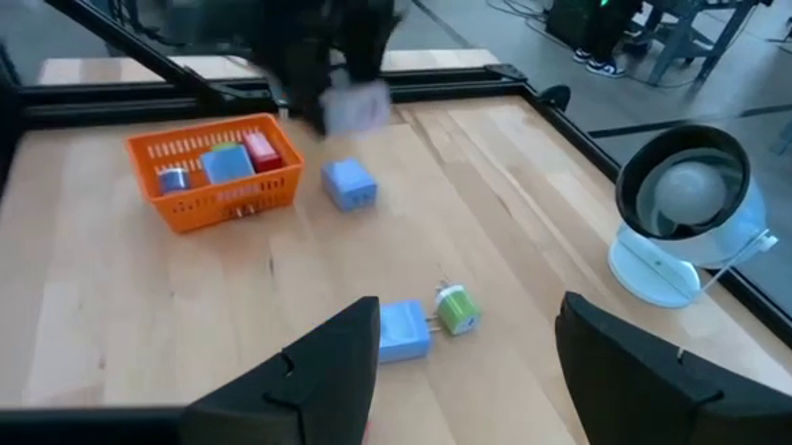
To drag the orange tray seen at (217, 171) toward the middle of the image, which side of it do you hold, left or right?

Right

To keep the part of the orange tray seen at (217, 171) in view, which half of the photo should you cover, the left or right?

Right

